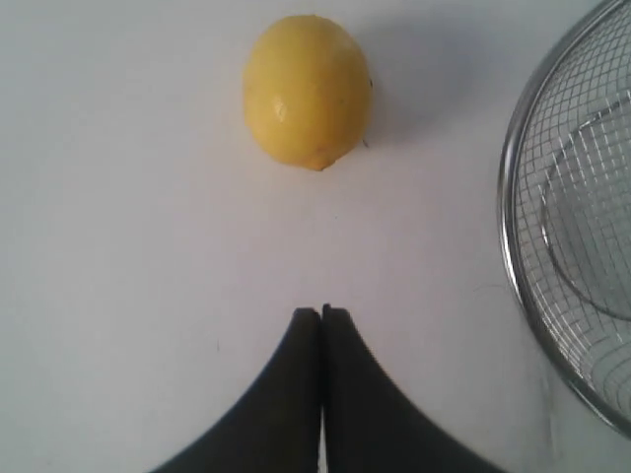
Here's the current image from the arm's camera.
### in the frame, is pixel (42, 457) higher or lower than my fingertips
lower

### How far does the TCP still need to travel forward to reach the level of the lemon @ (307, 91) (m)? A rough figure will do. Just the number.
0.10

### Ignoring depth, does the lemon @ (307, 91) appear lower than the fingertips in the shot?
no

